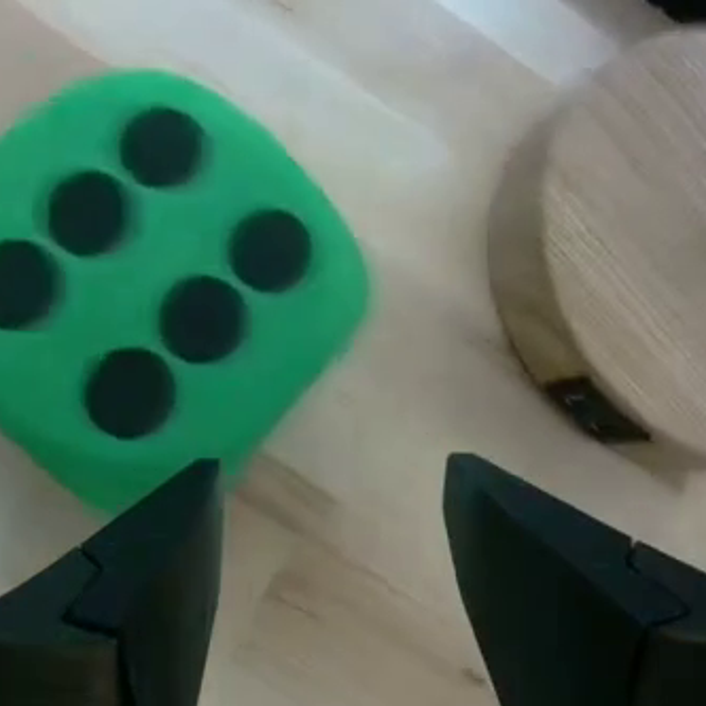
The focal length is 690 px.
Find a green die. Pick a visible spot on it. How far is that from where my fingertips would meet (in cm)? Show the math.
Where the fingertips would meet: at (348, 498), depth ~ 10.9 cm
Green die: at (132, 285), depth ~ 12.8 cm
Ahead = object depth - fingertip depth = 12.8 - 10.9 = 1.9 cm
Right of the fingertips ~ -3.8 cm
Down from the fingertips ~ -3.6 cm
Total distance = sqrt(ahead**2 + right**2 + down**2) = sqrt(1.9**2 + (-3.8)**2 + (-3.6)**2) = 5.6 cm
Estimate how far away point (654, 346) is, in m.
0.198
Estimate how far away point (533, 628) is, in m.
0.078
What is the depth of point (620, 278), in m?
0.200
